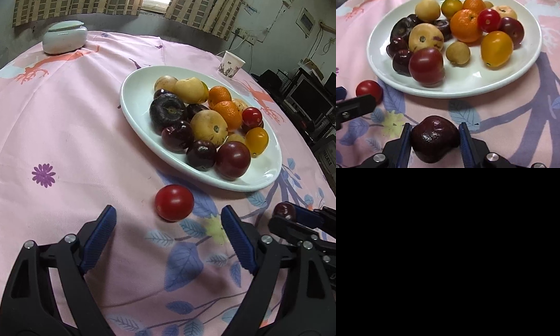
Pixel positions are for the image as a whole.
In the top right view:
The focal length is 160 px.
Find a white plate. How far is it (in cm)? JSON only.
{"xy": [529, 62], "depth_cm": 14.3}
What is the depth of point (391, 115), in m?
0.18
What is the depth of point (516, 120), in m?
0.15
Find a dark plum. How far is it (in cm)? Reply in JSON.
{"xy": [435, 138], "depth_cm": 10.3}
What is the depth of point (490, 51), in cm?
16.5
